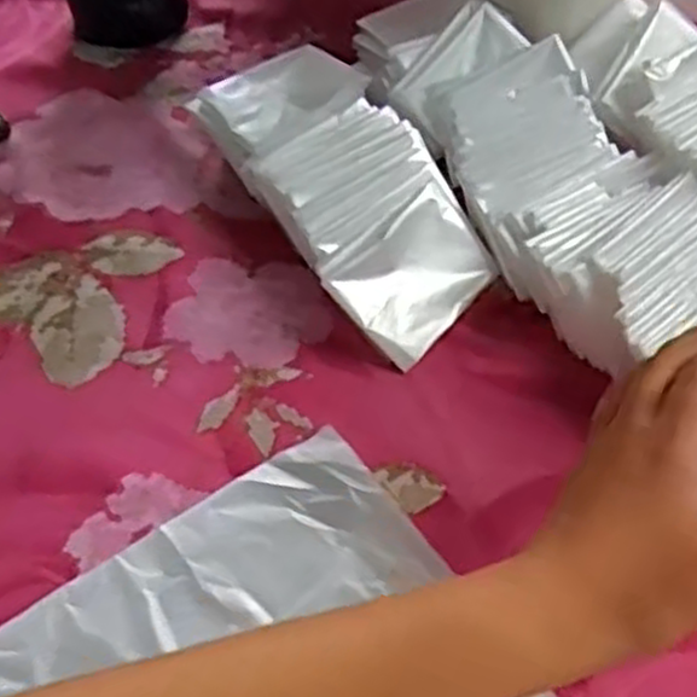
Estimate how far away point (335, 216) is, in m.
0.494
